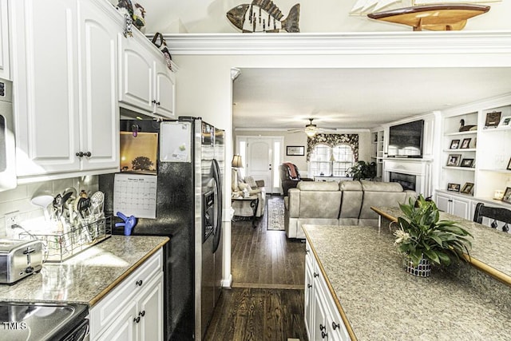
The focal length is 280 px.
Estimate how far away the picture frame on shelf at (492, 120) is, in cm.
438.7
